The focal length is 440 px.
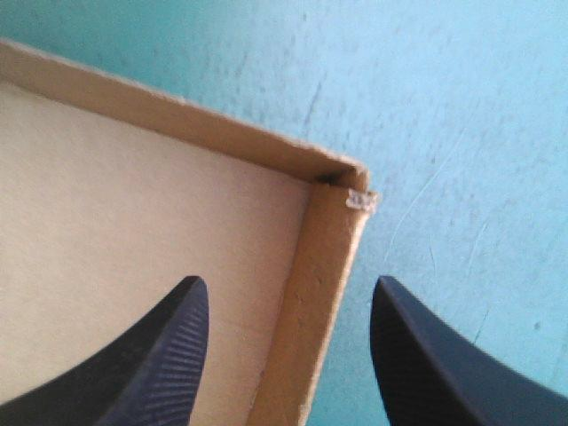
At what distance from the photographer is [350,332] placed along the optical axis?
0.27 meters

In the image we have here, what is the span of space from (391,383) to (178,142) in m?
0.19

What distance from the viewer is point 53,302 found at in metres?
0.26

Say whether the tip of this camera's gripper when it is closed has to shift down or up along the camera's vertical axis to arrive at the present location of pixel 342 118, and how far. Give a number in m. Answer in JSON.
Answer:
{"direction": "up", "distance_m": 0.077}

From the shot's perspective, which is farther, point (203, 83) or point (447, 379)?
point (203, 83)

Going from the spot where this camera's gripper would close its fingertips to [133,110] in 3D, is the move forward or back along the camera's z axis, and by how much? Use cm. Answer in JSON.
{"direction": "forward", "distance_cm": 9.0}

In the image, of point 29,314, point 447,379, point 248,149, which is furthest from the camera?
point 29,314

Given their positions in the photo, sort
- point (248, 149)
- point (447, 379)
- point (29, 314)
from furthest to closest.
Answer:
point (29, 314), point (248, 149), point (447, 379)

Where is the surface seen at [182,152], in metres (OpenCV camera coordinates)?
(-0.060, -0.024, 0.260)

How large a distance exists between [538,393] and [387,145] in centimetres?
20.7

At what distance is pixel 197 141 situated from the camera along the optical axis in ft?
0.81

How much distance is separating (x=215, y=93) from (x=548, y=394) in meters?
0.23

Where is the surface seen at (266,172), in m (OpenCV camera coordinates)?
(-0.010, -0.012, 0.262)

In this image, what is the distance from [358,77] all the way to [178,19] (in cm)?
11.1

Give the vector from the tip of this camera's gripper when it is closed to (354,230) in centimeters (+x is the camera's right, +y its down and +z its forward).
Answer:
(2.6, -1.8, 4.3)

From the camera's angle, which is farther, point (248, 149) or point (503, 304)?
point (503, 304)

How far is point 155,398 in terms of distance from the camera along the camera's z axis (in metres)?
0.08

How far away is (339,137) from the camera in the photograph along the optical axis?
263mm

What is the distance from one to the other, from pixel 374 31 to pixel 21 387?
0.29 meters

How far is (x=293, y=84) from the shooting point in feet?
0.86

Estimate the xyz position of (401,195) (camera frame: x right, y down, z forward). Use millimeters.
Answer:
(72, 2, 266)

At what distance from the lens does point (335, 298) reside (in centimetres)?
17.1

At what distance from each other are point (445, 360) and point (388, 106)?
0.21m

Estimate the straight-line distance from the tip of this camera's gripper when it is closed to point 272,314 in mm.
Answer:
146

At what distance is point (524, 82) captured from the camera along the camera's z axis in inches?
10.53

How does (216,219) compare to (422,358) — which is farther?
(216,219)

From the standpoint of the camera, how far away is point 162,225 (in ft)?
0.85
